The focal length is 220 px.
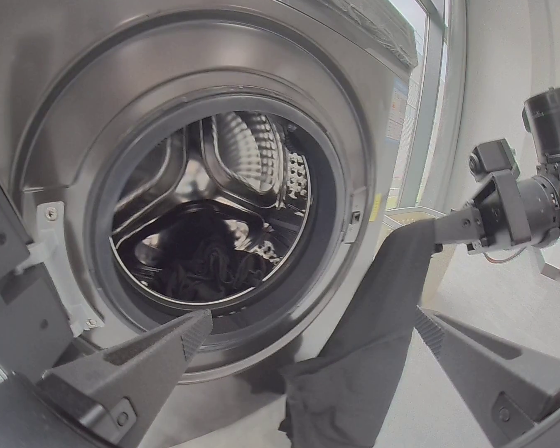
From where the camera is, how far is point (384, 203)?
0.388 m

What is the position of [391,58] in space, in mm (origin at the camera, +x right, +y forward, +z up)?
(168, 248, 256)

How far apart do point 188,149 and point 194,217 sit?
159 mm

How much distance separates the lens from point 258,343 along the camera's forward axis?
32.4cm

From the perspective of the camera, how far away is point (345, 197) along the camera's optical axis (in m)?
0.320

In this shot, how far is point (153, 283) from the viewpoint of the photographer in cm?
45.5

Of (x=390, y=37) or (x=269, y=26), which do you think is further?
(x=390, y=37)

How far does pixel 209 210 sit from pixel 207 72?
390mm

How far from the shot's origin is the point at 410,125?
1.499 m

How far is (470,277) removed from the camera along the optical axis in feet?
3.110

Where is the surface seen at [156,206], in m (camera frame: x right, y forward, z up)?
(-0.266, 0.435, 0.032)

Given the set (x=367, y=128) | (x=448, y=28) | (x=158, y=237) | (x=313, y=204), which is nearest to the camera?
(x=367, y=128)

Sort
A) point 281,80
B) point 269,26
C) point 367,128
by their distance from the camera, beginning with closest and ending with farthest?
point 269,26 < point 281,80 < point 367,128

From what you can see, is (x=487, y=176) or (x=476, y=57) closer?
(x=487, y=176)

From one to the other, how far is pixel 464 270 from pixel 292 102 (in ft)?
4.689

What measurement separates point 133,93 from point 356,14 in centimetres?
26.1

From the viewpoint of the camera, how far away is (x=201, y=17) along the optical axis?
4.93 inches

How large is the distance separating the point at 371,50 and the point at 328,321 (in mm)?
492

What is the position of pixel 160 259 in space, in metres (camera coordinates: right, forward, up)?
(-0.289, 0.493, -0.089)

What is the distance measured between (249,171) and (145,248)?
31.0 cm

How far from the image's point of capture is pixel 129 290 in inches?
8.31

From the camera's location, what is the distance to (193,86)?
0.154 m

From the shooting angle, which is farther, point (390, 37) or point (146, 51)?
point (390, 37)
